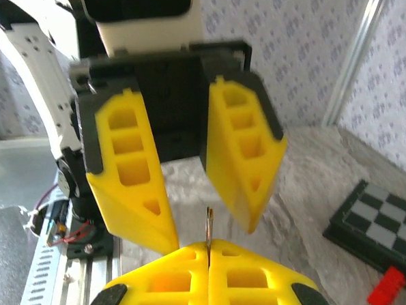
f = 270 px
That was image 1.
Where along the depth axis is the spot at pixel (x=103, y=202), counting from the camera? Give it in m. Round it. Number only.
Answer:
0.09
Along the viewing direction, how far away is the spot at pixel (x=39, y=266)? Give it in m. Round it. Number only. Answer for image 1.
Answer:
0.41
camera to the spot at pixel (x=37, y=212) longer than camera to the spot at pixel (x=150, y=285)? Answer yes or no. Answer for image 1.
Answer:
Yes.
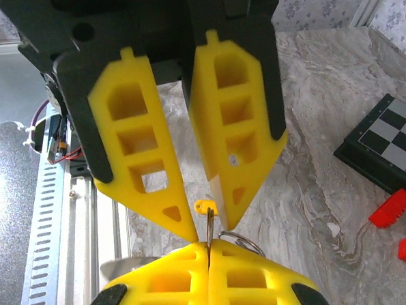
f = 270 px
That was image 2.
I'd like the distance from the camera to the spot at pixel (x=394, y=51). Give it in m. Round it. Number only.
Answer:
0.69
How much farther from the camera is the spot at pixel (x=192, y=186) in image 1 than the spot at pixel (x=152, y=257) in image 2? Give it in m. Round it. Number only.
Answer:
0.23
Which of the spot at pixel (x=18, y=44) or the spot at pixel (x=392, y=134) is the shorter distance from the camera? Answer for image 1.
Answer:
spot at pixel (x=18, y=44)
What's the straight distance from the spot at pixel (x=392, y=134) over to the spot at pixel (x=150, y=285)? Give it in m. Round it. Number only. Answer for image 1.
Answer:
0.87
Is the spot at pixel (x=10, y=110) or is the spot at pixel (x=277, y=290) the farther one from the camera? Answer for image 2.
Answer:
spot at pixel (x=10, y=110)
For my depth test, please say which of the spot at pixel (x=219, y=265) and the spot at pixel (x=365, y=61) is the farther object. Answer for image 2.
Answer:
spot at pixel (x=365, y=61)
